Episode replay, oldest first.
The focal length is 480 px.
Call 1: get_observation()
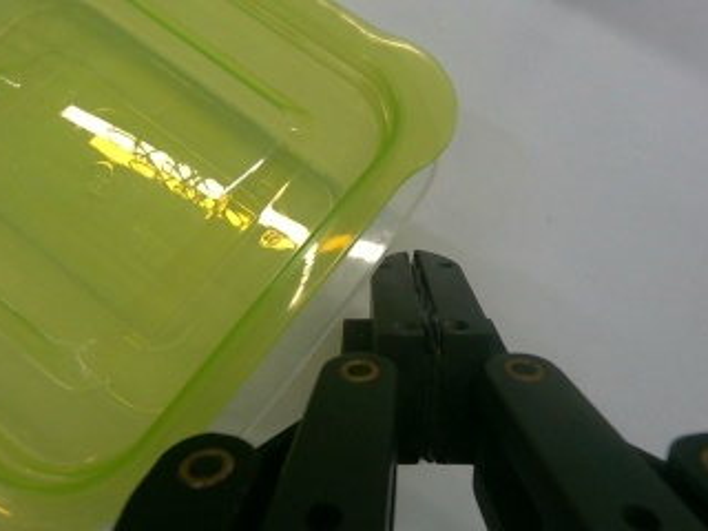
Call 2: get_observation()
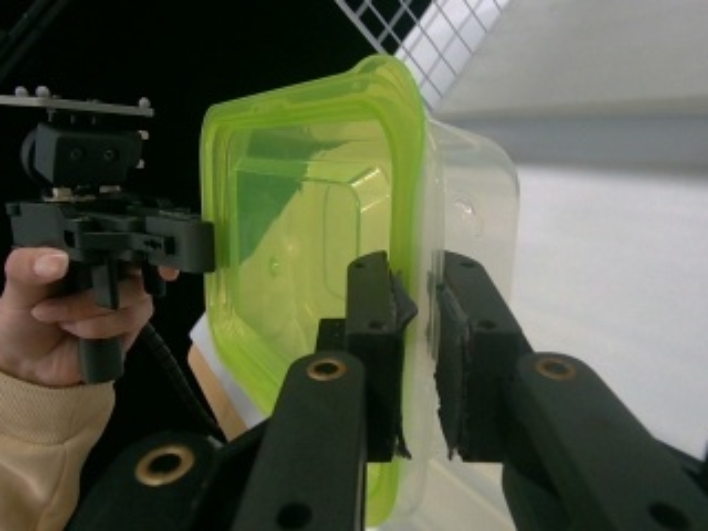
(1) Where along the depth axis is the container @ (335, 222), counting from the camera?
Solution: The depth is 176 millimeters.
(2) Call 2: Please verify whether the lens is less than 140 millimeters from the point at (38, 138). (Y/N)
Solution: N.
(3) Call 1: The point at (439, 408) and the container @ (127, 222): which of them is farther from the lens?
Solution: Farther: the container @ (127, 222)
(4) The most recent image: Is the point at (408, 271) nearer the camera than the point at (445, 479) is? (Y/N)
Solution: Y.
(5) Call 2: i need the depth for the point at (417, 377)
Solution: I'd estimate 98 millimeters.
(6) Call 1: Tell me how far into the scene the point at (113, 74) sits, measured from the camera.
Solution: 144 millimeters, roughly.
